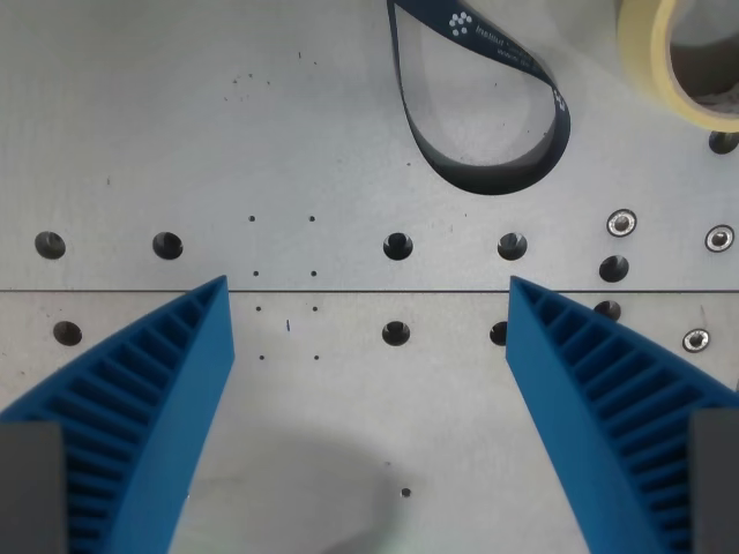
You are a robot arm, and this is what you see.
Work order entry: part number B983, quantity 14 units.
(1) Is the spot at pixel (657, 27) or the spot at pixel (643, 111) the nearer one?
Solution: The spot at pixel (657, 27)
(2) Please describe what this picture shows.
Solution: The picture shows two blue ribbed gripper fingers above a grey metal surface with drilled holes, on which a dark looped strap and a roll of pale yellow tape are placed.
(3) Straight-line distance, the tape roll at (681, 57) to the spot at pixel (357, 162)? Measure in millimetres.
Solution: 189 mm
(4) Determine whether the tape roll at (681, 57) is positioned at a distance of less than 590 mm from the camera. Yes or no?
Solution: Yes
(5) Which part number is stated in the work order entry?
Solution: B983
(6) Along the viewing direction, how far away is the metal tabletop at (346, 139)? Measure in millimetres.
Solution: 406 mm
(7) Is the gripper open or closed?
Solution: Open.
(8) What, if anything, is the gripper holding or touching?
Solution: It is holding nothing.
